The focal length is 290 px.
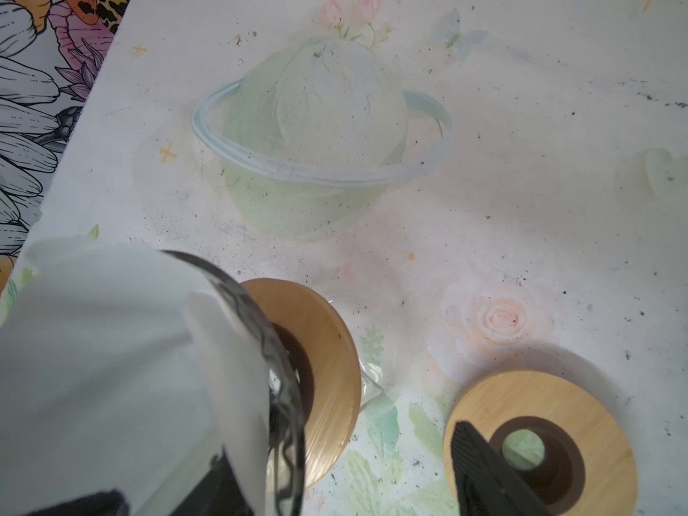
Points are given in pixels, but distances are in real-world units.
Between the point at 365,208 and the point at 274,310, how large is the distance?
150 mm

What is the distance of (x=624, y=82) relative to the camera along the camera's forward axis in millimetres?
221

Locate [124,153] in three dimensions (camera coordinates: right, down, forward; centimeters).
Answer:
(-25.8, -11.5, 36.5)

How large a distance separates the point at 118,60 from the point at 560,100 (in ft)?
1.603

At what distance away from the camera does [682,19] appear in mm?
216

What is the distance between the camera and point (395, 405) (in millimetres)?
242

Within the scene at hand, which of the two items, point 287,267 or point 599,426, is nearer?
point 599,426

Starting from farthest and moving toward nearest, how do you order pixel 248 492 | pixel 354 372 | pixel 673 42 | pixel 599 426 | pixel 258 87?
1. pixel 258 87
2. pixel 673 42
3. pixel 599 426
4. pixel 354 372
5. pixel 248 492

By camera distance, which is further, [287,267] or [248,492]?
[287,267]

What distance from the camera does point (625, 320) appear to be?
7.94 inches

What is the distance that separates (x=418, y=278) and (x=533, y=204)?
108 mm

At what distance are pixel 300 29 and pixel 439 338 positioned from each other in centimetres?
32.0

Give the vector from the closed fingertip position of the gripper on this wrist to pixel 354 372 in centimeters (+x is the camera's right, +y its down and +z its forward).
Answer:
(0.1, -0.4, 4.4)

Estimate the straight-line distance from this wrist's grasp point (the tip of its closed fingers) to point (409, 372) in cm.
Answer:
16.3

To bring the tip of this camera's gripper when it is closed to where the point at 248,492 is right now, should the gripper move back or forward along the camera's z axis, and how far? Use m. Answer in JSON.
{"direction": "back", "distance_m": 0.018}

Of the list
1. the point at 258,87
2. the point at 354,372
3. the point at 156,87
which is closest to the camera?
the point at 354,372

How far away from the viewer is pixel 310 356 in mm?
140

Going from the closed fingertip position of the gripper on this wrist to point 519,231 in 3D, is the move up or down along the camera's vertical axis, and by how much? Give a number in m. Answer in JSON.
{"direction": "up", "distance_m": 0.074}

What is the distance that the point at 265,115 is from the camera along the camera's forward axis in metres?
0.314

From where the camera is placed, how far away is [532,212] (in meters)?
0.229

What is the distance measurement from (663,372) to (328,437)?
0.802 feet

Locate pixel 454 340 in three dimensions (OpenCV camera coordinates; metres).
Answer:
(0.093, 0.066, 0.234)

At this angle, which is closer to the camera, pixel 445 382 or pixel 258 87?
pixel 445 382

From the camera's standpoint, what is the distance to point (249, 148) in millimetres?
315

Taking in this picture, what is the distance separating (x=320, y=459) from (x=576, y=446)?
6.95 inches

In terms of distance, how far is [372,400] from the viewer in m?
0.247

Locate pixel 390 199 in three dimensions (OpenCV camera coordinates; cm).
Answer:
(4.3, -4.9, 26.5)
